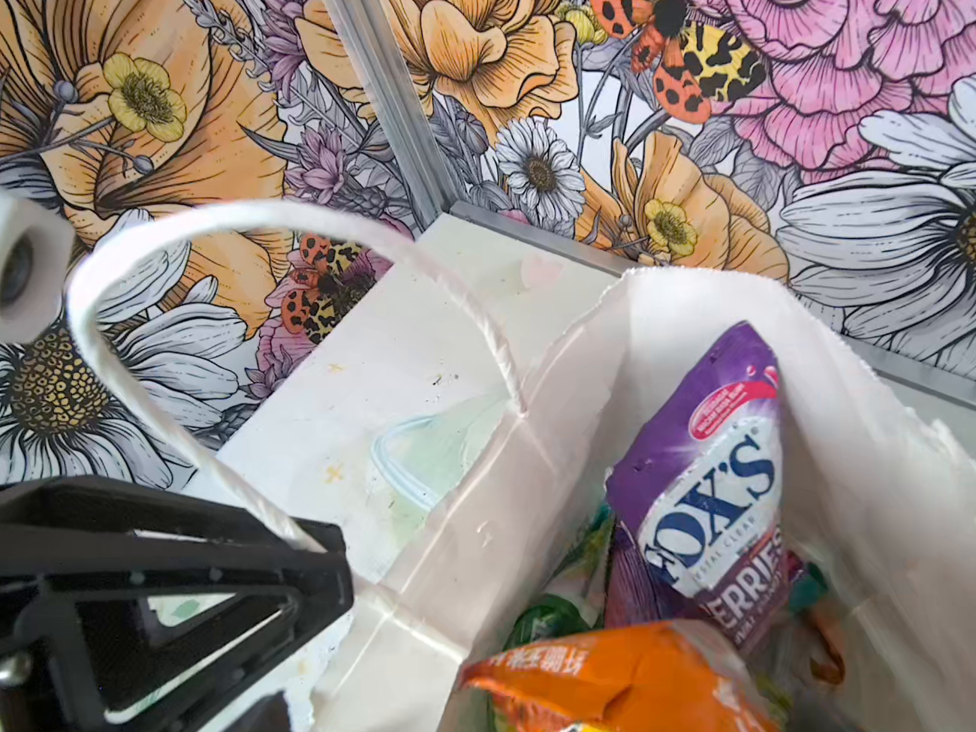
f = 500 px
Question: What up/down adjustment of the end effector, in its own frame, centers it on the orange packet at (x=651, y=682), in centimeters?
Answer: Down: 4.7 cm.

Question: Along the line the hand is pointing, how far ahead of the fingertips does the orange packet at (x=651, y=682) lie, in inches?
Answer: 1.8 in.

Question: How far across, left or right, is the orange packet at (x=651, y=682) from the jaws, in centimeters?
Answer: Right: 3.7 cm.

